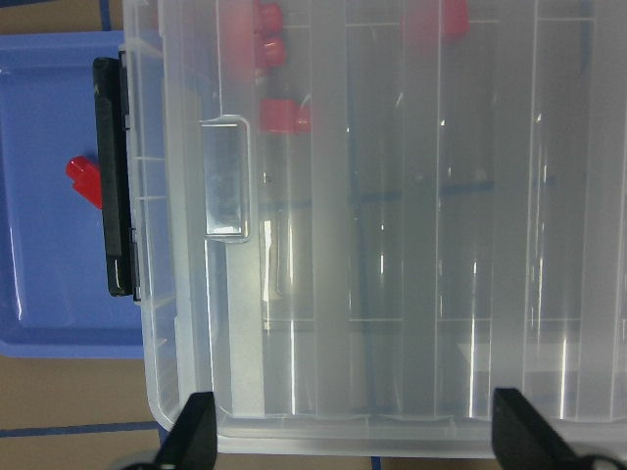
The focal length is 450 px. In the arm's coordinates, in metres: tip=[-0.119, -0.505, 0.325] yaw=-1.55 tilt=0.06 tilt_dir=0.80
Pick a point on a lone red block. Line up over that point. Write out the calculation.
Lone red block: pixel (86, 178)
Going straight down, the gripper lands at: (342, 269)
Offset right in the image ≈ -0.249 m
Offset up in the image ≈ 0.099 m
Image right, in the arm's axes = (cos(yaw), sin(yaw)) = (cos(-1.55), sin(-1.55)) = (0.021, -1.000)
Image up, in the arm's axes = (-sin(yaw), cos(yaw)) = (1.000, 0.021)
Move = offset right * image right + offset up * image up = -0.249 * (0.021, -1.000) + 0.099 * (1.000, 0.021) = (0.094, 0.251) m
Target = tip + move = (-0.119, -0.505) + (0.094, 0.251) = (-0.025, -0.254) m
Distance to move = sqrt(0.094^2 + 0.251^2) = 0.268 m
Lined up already (within 0.02 m)? 0.268 >= 0.02, so no
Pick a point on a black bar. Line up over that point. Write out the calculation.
Black bar: pixel (111, 176)
Going straight down, the gripper lands at: (342, 269)
Offset right in the image ≈ -0.166 m
Offset up in the image ≈ 0.092 m
Image right, in the arm's axes = (cos(yaw), sin(yaw)) = (cos(-1.55), sin(-1.55)) = (0.021, -1.000)
Image up, in the arm's axes = (-sin(yaw), cos(yaw)) = (1.000, 0.021)
Move = offset right * image right + offset up * image up = -0.166 * (0.021, -1.000) + 0.092 * (1.000, 0.021) = (0.089, 0.168) m
Target = tip + move = (-0.119, -0.505) + (0.089, 0.168) = (-0.030, -0.337) m
Distance to move = sqrt(0.089^2 + 0.168^2) = 0.190 m
Lined up already (within 0.02 m)? 0.190 >= 0.02, so no
